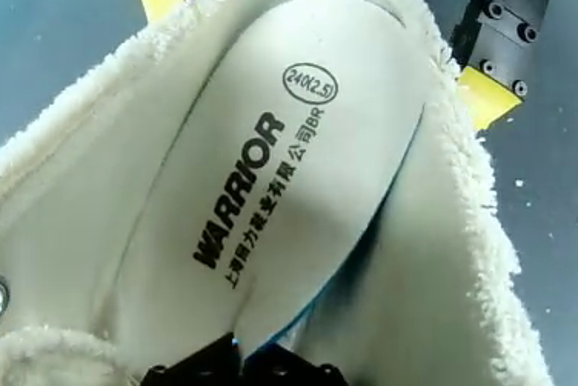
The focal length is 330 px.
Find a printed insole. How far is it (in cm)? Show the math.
Pixel: (274, 177)
Edges: (174, 141), (356, 240)
Apparent size = √((356 - 174)² + (240 - 141)²) = 207 px
Actual size ≈ 5.5 cm
Depth = focal length × actual size / apparent size = 330 × 5.5 / 207 = 8.8 cm
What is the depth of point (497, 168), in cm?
9.5
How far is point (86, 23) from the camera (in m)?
0.146
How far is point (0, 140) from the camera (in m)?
0.165
